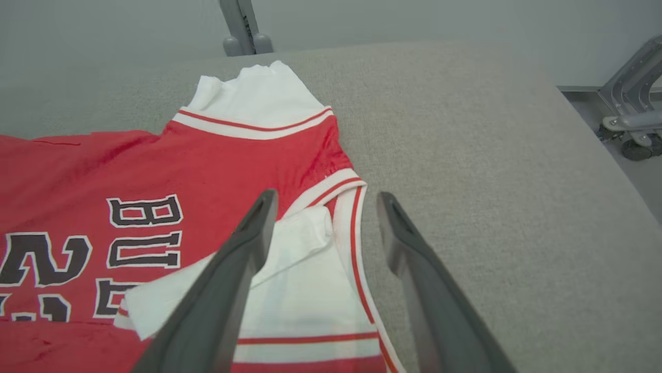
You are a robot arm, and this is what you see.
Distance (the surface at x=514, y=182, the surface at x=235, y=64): 33.5 centimetres.
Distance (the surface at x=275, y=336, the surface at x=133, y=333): 9.1 centimetres.
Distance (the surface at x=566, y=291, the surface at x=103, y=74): 55.7 centimetres.
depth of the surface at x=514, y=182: 21.4 centimetres.
